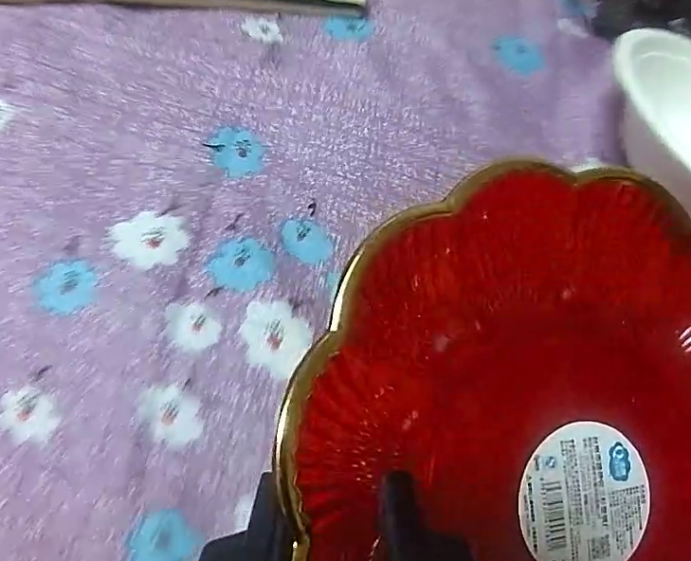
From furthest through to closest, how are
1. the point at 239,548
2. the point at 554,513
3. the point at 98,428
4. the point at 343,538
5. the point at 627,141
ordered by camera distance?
the point at 627,141
the point at 98,428
the point at 554,513
the point at 343,538
the point at 239,548

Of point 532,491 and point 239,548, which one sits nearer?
point 239,548

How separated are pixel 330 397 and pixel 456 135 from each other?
0.493 ft

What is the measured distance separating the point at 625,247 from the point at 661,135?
0.07m

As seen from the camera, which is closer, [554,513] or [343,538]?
[343,538]

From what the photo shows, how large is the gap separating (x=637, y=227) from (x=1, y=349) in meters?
0.20

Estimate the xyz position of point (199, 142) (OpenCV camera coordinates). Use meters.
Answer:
(-0.054, -0.052, 0.210)

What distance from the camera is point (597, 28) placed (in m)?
0.28

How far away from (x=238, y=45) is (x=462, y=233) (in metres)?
0.15

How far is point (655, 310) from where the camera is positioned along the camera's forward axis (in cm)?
15.2

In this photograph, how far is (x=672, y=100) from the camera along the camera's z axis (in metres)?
0.24

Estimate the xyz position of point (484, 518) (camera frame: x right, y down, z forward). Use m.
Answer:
(0.036, 0.060, 0.137)

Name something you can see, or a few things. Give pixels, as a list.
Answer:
- scalloped gold-rimmed red glass plate (560, 407)

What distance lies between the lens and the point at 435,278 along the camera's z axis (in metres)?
0.14

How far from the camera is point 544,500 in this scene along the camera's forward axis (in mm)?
142

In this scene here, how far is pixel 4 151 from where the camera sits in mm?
194

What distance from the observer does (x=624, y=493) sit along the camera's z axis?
0.468 ft

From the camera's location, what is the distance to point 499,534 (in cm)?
13.6
